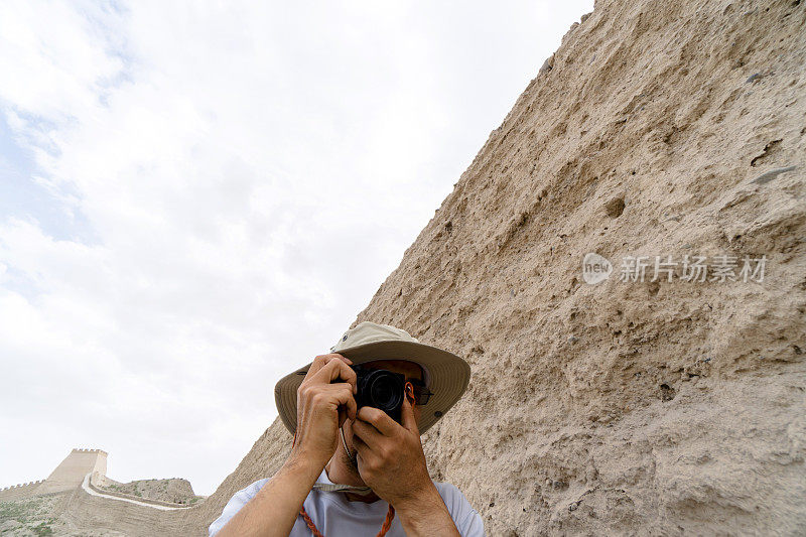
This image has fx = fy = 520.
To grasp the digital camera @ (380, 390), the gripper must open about 96 mm.
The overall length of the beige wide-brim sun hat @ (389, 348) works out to 354 mm.
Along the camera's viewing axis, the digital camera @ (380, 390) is 775 mm out.
